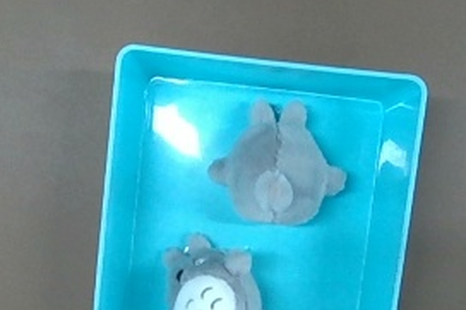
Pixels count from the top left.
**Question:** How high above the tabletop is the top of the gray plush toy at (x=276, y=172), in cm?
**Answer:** 9.6cm.

